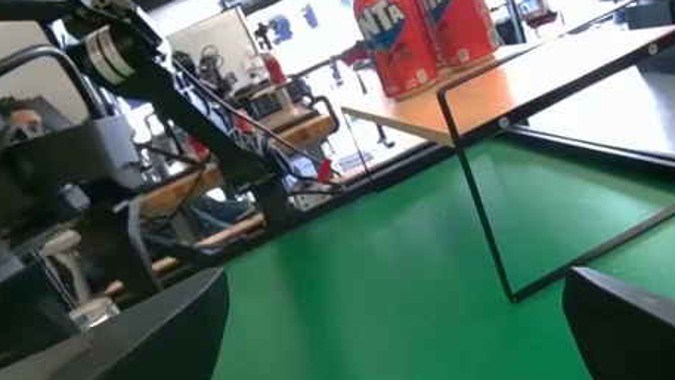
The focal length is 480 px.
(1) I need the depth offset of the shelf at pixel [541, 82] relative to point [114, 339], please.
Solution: It's 12 inches deeper.
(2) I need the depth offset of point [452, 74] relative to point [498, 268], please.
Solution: It's 7 inches deeper.
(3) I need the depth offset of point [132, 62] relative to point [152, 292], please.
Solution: It's 6 inches deeper.
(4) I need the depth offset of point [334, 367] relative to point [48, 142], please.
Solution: It's 4 inches deeper.
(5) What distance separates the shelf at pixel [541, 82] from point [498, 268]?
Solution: 6 inches or so.
